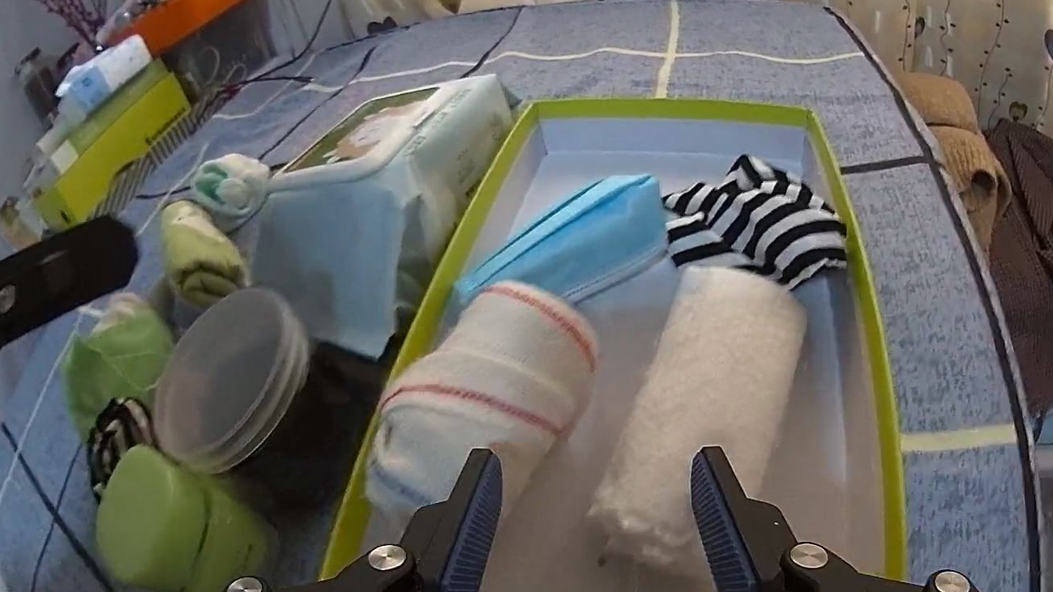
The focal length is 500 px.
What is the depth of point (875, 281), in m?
0.190
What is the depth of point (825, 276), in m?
0.188
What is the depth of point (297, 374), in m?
0.138
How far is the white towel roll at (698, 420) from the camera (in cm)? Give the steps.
Actual span: about 4.5 cm
Edge pixels: (636, 395), (772, 450)
Apparent span = sqrt((772 - 636)^2 + (450 - 395)^2) = 147 px
Distance = focal length * actual span / apparent span = 500 * 4.5 / 147 = 15.3 cm
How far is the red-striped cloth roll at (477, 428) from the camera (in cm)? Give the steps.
Actual span: about 4.7 cm
Edge pixels: (404, 370), (534, 474)
Apparent span = sqrt((534 - 404)^2 + (474 - 370)^2) = 166 px
Distance = focal length * actual span / apparent span = 500 * 4.7 / 166 = 14.2 cm
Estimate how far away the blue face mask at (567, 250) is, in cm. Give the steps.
Actual span: about 9.0 cm
Edge pixels: (446, 309), (662, 206)
Apparent span = sqrt((662 - 446)^2 + (309 - 206)^2) = 239 px
Distance = focal length * actual span / apparent span = 500 * 9.0 / 239 = 18.8 cm
